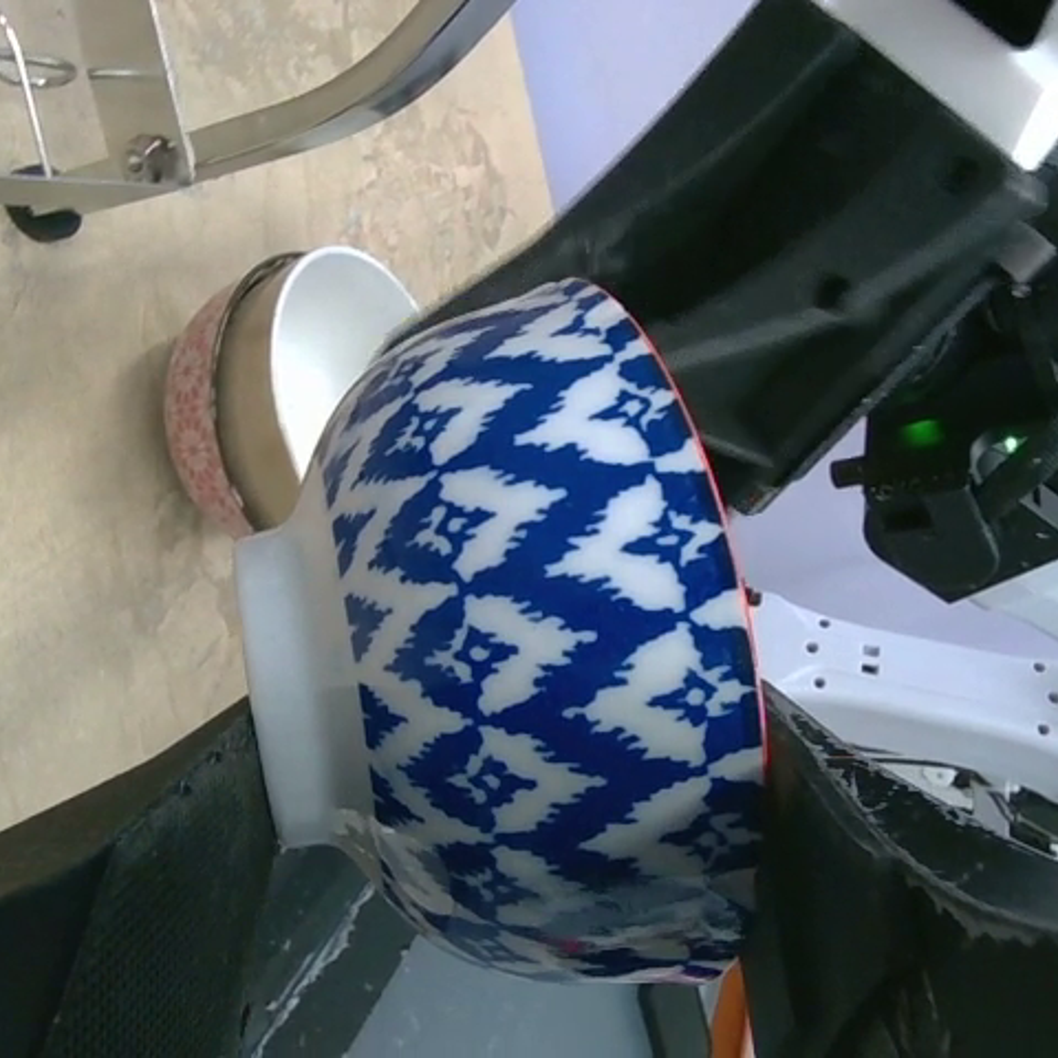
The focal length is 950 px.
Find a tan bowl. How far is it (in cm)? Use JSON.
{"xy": [276, 347], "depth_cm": 29.3}
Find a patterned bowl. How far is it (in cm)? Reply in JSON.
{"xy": [503, 693], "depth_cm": 10.6}
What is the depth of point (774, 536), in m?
0.79
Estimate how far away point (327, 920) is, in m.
0.41
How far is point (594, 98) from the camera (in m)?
0.66
